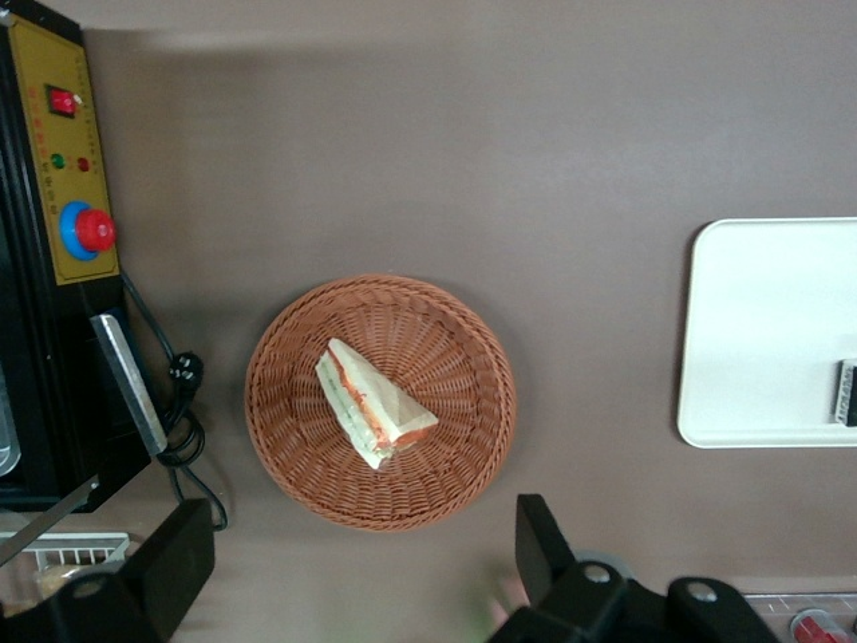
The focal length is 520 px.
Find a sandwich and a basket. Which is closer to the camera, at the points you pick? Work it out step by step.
Sandwich: at (372, 405), depth ~ 51.1 cm
Basket: at (470, 456), depth ~ 59.6 cm
Comparison: 51.1 < 59.6
Closer to the camera: sandwich
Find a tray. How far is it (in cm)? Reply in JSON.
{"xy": [762, 335], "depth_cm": 58.8}
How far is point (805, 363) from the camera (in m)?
0.593
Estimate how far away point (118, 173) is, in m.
0.564
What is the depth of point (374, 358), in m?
0.589
